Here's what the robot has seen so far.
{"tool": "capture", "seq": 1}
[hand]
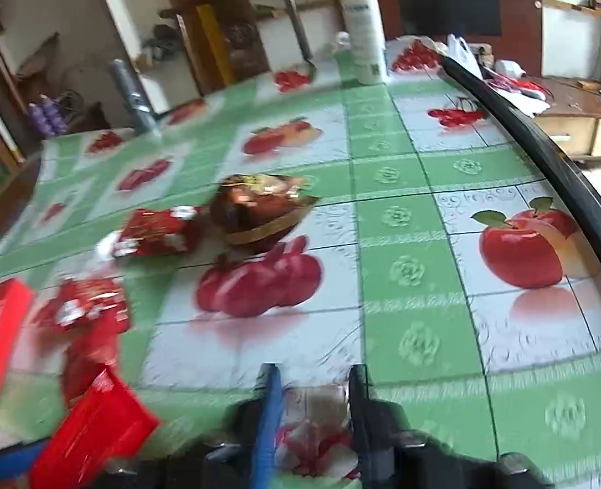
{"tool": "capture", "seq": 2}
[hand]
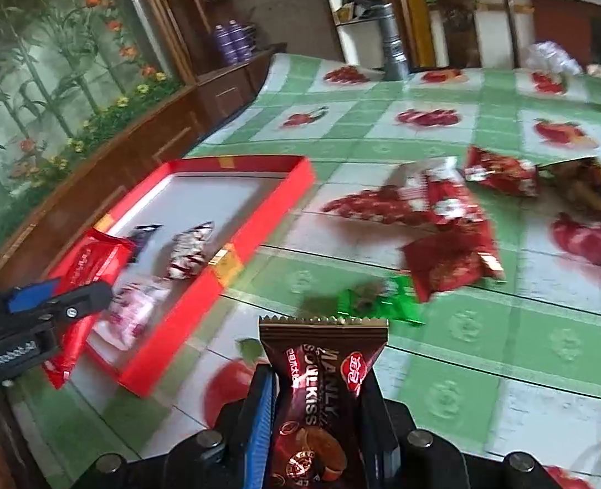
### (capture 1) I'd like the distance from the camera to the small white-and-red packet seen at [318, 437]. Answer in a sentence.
Along the camera's viewing axis, the small white-and-red packet seen at [318, 437] is 13.4 centimeters out.

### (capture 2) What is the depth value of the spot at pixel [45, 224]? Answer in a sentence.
The estimated depth of the spot at pixel [45, 224] from the camera is 84.9 centimeters.

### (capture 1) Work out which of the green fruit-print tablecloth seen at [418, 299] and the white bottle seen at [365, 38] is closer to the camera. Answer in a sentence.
Between the green fruit-print tablecloth seen at [418, 299] and the white bottle seen at [365, 38], the one closer to the camera is the green fruit-print tablecloth.

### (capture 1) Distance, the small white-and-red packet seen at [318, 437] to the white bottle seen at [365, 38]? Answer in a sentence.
The vector from the small white-and-red packet seen at [318, 437] to the white bottle seen at [365, 38] has a length of 43.8 centimeters.

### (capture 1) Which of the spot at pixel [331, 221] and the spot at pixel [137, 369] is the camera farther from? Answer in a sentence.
Given the spot at pixel [331, 221] and the spot at pixel [137, 369], the farther one from the lens is the spot at pixel [331, 221].

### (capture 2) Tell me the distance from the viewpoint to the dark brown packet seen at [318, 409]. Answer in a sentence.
The depth of the dark brown packet seen at [318, 409] is 9.1 centimeters.

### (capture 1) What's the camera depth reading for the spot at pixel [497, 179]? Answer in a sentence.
Looking through the camera, the spot at pixel [497, 179] is about 22.7 centimeters away.

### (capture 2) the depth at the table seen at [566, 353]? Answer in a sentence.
The table seen at [566, 353] is at a depth of 14.7 centimeters.

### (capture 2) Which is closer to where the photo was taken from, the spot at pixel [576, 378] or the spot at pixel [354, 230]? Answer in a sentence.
Measured from the camera, the closer of the spot at pixel [576, 378] and the spot at pixel [354, 230] is the spot at pixel [576, 378].

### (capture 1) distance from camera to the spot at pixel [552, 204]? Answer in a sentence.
The photo places the spot at pixel [552, 204] at a depth of 19.3 centimeters.

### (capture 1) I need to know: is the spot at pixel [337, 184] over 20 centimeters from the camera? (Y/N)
Y

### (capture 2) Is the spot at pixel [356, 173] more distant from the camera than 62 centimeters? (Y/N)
N

